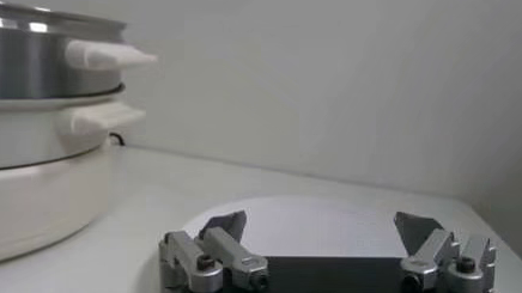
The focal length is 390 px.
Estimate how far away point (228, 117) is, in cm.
70.4
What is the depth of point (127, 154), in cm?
67.8
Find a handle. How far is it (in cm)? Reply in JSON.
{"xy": [90, 55], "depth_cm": 32.8}
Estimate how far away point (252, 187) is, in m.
0.62
